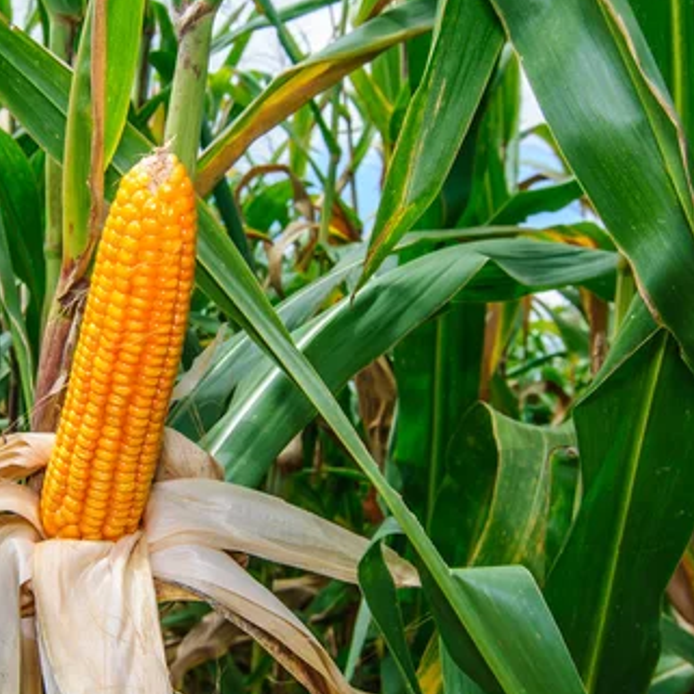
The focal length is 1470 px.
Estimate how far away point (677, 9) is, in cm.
72.2
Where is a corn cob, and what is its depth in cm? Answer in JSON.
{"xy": [126, 355], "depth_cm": 63.9}
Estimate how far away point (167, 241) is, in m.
0.63
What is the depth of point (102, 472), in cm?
67.5
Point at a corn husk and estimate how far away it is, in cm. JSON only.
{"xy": [286, 643], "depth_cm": 69.1}
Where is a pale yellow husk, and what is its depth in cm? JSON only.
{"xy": [124, 615], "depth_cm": 66.5}
